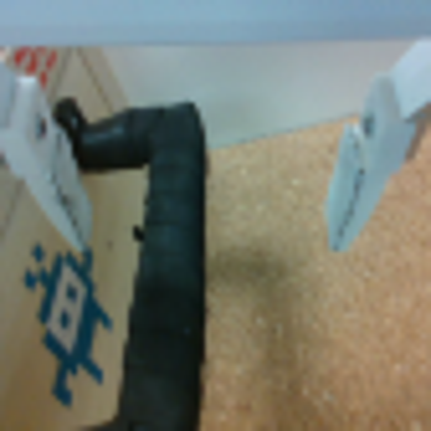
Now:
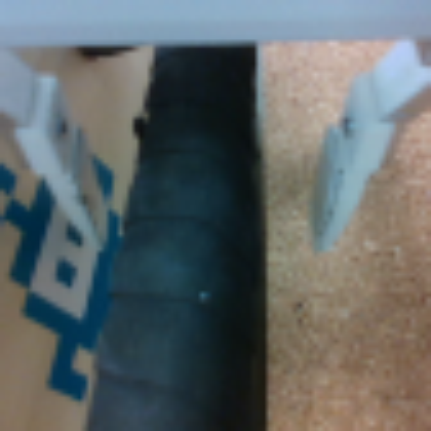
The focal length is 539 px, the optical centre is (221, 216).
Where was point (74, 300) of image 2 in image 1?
[68, 338]
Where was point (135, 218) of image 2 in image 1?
[144, 287]
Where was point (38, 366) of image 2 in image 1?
[47, 379]
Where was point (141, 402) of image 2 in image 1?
[153, 378]
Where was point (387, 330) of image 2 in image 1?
[268, 383]
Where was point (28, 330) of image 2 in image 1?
[44, 354]
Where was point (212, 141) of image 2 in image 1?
[187, 249]
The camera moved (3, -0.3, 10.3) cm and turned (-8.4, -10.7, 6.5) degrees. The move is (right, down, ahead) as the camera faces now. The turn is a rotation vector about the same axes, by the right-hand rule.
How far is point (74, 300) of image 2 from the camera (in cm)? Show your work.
Match in image 1: (68, 338)
Lens distortion: small
Without the rotation = (68, 338) rotated by (8.4, 10.7, -6.5) degrees = (184, 264)
Disparity in x = 184 - 74 = 110 px
Pixels from centre = 184 - 221 = -37 px
Depth = (focal length · move right - pixels from centre · move ahead) / disparity = (539 · 3 - (-37) · 10.3) / 110 = (1617 - (-381.1)) / 110 = 1998.1 / 110 = 18.2 cm
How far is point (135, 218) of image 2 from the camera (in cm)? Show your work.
Match in image 1: (144, 287)
Lens distortion: small
Without the rotation = (144, 287) rotated by (8.4, 10.7, -6.5) degrees = (249, 210)
Disparity in x = 249 - 135 = 114 px
Pixels from centre = 249 - 221 = 28 px
Depth = (focal length · move right - pixels from centre · move ahead) / disparity = (539 · 3 - 28 · 10.3) / 114 = (1617 - 288.4) / 114 = 1328.6 / 114 = 11.7 cm
